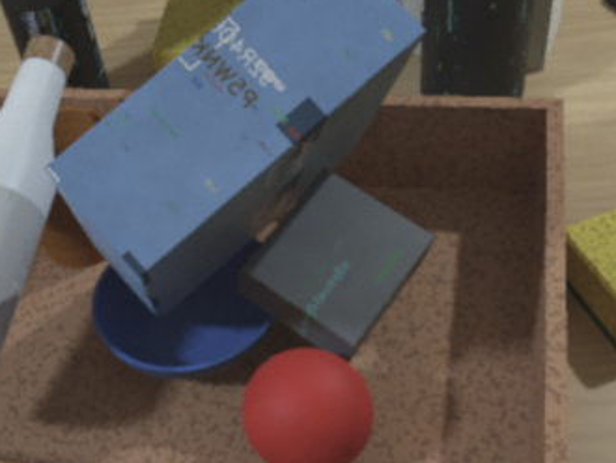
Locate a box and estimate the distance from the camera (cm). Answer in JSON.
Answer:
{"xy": [238, 124], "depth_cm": 38.6}

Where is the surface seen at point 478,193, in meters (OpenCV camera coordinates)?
(0.113, -0.025, 0.643)

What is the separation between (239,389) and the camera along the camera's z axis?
54.5 centimetres

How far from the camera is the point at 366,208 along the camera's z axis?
0.531 metres

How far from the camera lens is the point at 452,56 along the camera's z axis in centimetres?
65.6

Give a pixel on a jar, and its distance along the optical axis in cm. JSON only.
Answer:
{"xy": [478, 2], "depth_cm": 62.0}

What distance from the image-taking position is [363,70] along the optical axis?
39.6 cm

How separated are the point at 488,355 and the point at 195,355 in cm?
17.2

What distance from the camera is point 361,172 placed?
25.51 inches

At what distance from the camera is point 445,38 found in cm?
64.9

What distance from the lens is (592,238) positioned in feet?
1.843

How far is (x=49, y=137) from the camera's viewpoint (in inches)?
21.19

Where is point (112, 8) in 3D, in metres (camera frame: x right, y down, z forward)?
(-0.180, -0.205, 0.851)
